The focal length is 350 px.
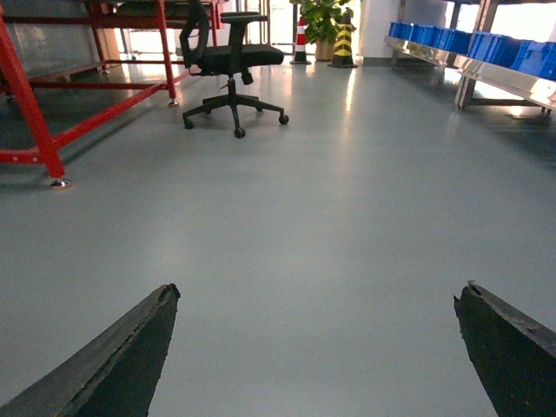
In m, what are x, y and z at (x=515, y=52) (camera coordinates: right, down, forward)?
(1.273, -0.899, 1.895)

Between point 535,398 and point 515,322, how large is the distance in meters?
0.01

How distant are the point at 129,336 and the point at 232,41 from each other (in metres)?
2.07

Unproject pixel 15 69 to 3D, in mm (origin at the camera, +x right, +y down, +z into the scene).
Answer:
(-929, -510, 1210)

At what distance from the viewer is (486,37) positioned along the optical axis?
6.737 feet

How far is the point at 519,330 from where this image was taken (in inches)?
2.99

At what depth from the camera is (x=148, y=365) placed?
0.281 ft

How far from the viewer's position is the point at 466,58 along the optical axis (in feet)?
7.32

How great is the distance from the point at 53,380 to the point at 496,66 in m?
2.38

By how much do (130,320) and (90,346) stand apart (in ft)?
0.04

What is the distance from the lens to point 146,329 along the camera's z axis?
0.275ft

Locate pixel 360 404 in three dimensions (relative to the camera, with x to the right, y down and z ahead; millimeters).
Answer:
(152, 367, 678)

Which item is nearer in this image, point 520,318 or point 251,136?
point 520,318

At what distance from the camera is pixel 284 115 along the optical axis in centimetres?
222.3

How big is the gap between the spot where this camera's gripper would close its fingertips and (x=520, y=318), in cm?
5.1

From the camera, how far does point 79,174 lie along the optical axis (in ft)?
5.19

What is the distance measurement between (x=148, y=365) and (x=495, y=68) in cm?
235.8

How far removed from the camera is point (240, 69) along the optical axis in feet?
6.39

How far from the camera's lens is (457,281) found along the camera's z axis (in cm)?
97.3

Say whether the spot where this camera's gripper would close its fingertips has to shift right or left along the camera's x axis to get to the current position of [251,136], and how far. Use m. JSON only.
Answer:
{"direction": "left", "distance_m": 0.192}
